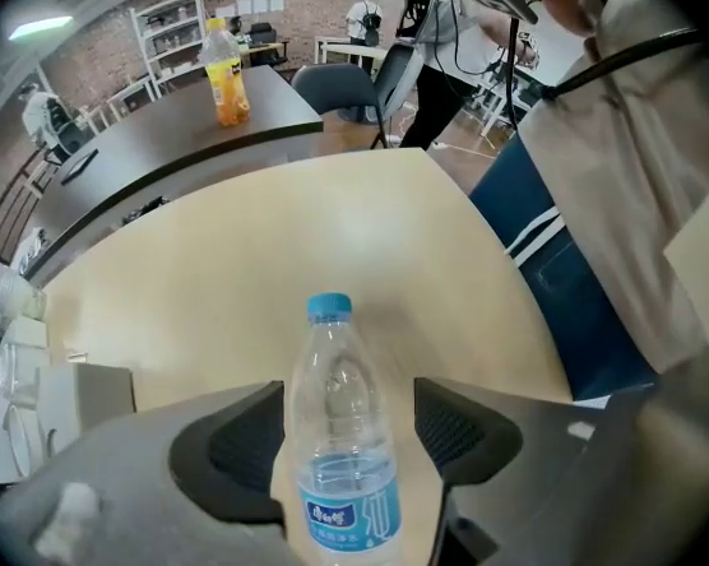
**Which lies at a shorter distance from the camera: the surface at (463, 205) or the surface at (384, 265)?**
The surface at (384, 265) is closer to the camera.

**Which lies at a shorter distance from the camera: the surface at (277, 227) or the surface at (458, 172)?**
The surface at (277, 227) is closer to the camera.

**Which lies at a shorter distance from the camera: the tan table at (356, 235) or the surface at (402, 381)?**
The surface at (402, 381) is closer to the camera.

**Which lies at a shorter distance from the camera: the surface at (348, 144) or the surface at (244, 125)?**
The surface at (244, 125) is closer to the camera.

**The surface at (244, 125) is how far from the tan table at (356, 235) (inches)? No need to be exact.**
Close to 14 inches.

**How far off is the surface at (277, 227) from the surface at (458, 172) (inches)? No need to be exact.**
Looks like 70 inches.

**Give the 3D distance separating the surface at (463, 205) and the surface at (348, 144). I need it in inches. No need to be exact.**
They're about 62 inches apart.

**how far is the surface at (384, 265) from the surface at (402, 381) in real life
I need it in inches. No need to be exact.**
Close to 5 inches.

